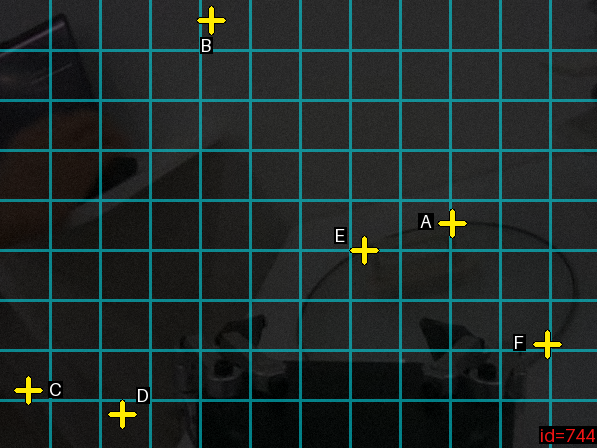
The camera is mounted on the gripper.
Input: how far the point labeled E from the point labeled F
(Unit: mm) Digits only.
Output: 265
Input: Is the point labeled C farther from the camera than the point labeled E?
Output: yes
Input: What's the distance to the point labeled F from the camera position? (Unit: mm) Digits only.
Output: 293
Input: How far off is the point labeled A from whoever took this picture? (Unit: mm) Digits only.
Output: 510
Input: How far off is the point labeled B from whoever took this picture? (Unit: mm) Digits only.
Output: 622
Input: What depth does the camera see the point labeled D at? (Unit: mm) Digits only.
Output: 1117
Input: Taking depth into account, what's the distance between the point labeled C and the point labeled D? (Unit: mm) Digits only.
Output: 315
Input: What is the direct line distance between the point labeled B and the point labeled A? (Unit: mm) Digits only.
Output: 469
